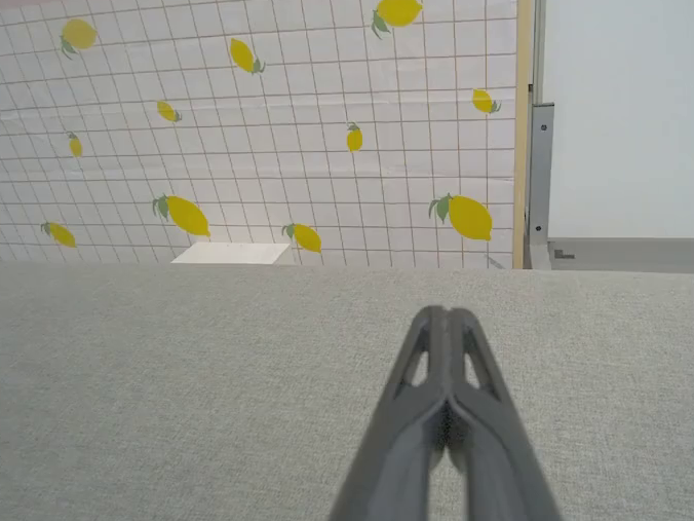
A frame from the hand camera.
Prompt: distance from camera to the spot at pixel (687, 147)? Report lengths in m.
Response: Somewhere near 0.875 m.

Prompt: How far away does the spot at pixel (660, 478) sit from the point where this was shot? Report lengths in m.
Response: I'd estimate 0.219 m.

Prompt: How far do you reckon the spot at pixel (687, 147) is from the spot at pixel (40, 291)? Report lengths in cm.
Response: Approximately 101.8 cm.

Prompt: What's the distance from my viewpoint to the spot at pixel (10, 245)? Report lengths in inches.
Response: That's 51.0 in.

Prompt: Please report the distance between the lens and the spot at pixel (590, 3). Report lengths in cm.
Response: I'd say 82.7 cm.

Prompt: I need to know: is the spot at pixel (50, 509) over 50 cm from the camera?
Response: No.

